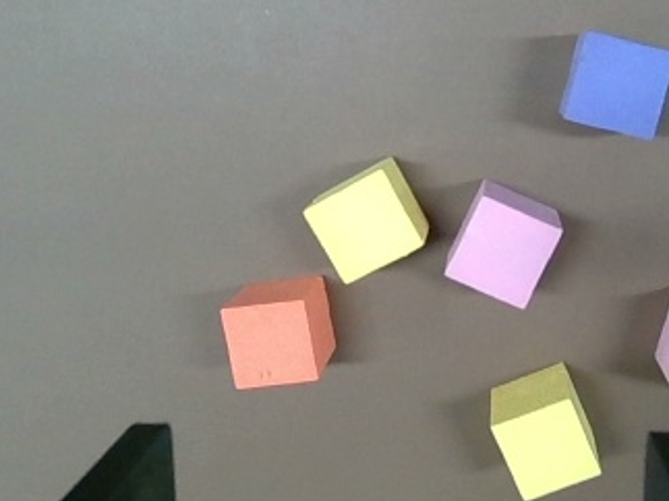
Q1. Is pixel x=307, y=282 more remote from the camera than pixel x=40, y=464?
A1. nope

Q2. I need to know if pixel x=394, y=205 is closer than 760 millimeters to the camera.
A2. yep

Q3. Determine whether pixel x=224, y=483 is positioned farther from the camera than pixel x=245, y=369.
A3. yep

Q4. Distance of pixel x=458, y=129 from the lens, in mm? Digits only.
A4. 573

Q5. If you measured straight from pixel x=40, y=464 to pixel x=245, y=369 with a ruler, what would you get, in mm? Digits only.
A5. 230

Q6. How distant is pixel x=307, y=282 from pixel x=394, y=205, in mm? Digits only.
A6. 109

